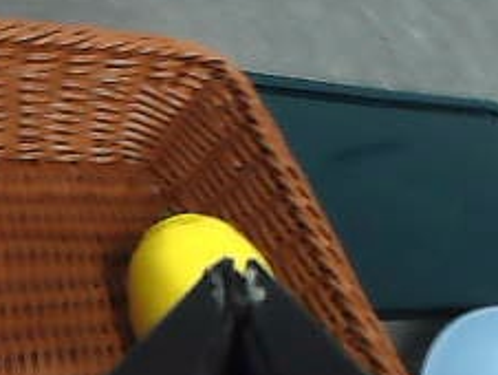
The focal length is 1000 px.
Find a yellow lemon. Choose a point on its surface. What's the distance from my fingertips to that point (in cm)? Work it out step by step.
Where the fingertips would meet: at (236, 294), depth ≈ 13.3 cm
Yellow lemon: at (183, 245), depth ≈ 37.5 cm
Forward = object depth - fingertip depth = 37.5 - 13.3 = 24.2 cm
Right of the fingertips ≈ -2.0 cm
Down from the fingertips ≈ 3.1 cm
Distance = √(forward² + right² + down²) = √(24.2² + (-2.0)² + 3.1²) = 24.5 cm
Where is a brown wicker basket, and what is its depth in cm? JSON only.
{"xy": [7, 155], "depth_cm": 44.0}
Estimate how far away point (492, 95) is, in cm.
71.6
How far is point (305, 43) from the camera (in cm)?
65.1
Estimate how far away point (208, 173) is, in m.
0.462
